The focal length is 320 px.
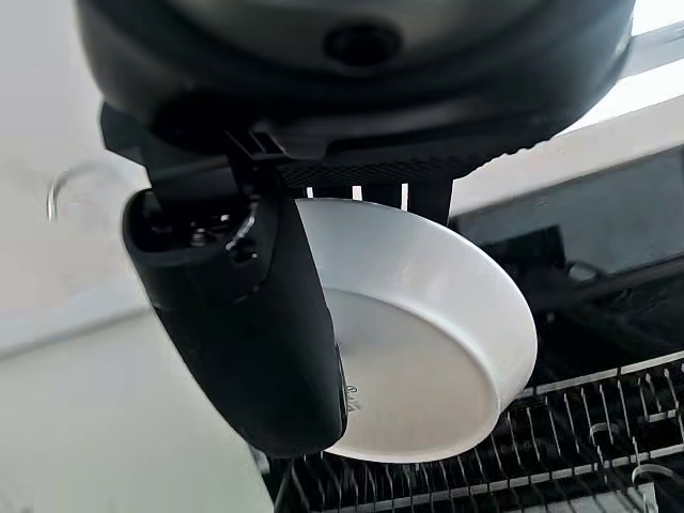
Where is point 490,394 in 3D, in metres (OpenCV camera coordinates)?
(0.057, 0.048, 0.125)

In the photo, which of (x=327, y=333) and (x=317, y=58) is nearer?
(x=317, y=58)

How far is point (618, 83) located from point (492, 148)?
30.6cm

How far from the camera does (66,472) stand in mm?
404

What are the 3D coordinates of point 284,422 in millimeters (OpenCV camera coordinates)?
(-14, 39, 82)

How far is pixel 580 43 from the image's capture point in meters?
0.044

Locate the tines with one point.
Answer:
(576, 429)

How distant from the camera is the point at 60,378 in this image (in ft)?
1.245

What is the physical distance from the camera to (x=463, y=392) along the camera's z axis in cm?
12.6

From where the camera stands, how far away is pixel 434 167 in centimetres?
7.2

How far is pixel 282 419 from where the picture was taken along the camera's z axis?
82 mm

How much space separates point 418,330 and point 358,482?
334mm

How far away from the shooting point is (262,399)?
0.249 ft

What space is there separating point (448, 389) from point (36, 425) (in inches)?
20.48

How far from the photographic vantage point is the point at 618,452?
0.324m

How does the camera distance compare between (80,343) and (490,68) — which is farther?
(80,343)

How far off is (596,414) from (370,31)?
421 mm
